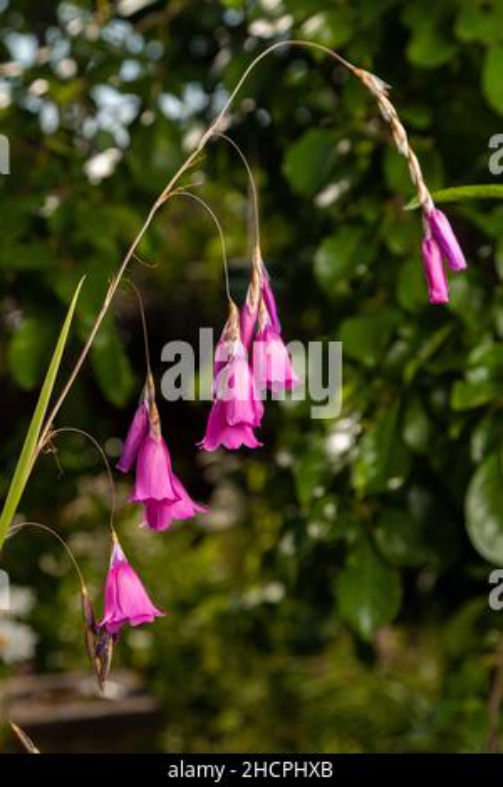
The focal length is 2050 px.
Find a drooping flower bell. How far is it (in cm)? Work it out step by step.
Position in the image: (233, 396)
Edges: (232, 449), (233, 303)
Span in pixels = sqrt((233 - 232)^2 + (449 - 303)^2) = 146 px
Real span ≈ 5.3 cm
Distance = focal length * real span / span in pixels = 2050 * 5.3 / 146 = 74.4 cm
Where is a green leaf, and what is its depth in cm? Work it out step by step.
Position in the image: (368, 591)
Edges: (362, 541), (371, 637)
Span in pixels = sqrt((371 - 362)^2 + (637 - 541)^2) = 96 px
Real span ≈ 5.1 cm
Distance = focal length * real span / span in pixels = 2050 * 5.1 / 96 = 108.9 cm
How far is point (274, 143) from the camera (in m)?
1.244
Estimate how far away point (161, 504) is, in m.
0.782
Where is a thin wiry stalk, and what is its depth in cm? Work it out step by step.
Position in the image: (195, 156)
Edges: (34, 457), (373, 76)
Span in pixels = sqrt((373 - 34)^2 + (457 - 76)^2) = 510 px
Real span ≈ 17.7 cm
Distance = focal length * real span / span in pixels = 2050 * 17.7 / 510 = 71.1 cm
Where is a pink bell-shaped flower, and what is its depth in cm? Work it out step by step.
Position in the image: (124, 596)
Edges: (114, 536), (129, 625)
Span in pixels = sqrt((129 - 114)^2 + (625 - 536)^2) = 90 px
Real span ≈ 3.4 cm
Distance = focal length * real span / span in pixels = 2050 * 3.4 / 90 = 77.4 cm
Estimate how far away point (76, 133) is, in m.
1.230
